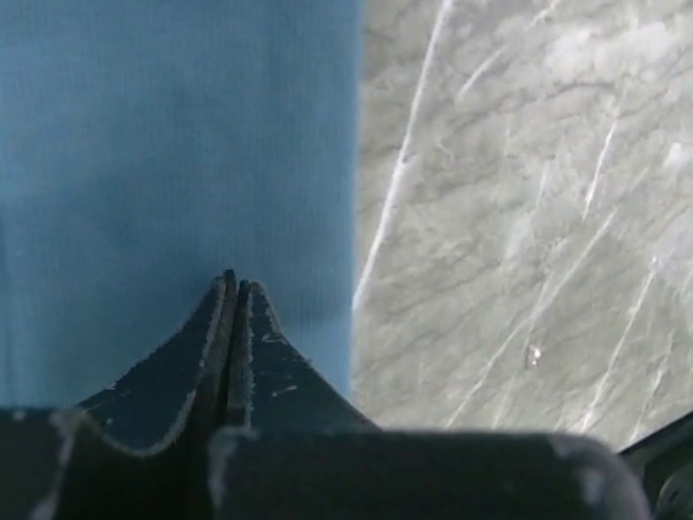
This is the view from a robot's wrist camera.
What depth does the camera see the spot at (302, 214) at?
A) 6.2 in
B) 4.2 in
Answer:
A
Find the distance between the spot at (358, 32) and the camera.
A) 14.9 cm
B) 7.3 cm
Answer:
A
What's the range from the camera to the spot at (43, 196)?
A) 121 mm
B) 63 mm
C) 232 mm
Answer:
A
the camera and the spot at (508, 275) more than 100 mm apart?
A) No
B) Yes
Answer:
B
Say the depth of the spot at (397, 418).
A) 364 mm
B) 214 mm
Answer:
B
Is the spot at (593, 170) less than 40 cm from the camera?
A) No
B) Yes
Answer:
B
